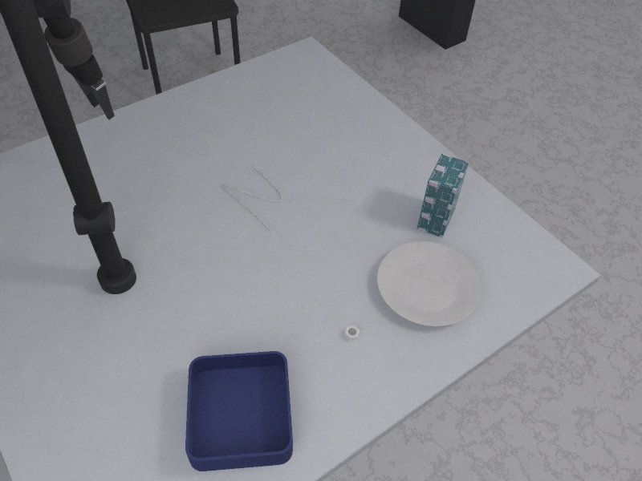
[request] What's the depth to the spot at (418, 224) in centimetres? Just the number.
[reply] 138
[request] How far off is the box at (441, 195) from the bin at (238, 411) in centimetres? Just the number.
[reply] 60
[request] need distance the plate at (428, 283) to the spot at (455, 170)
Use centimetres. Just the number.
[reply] 25
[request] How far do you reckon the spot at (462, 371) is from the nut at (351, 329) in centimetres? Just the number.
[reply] 23
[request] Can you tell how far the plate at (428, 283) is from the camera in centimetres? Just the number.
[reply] 130
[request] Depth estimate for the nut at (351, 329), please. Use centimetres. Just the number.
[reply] 122
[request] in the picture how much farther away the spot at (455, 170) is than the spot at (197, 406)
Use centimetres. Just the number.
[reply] 19
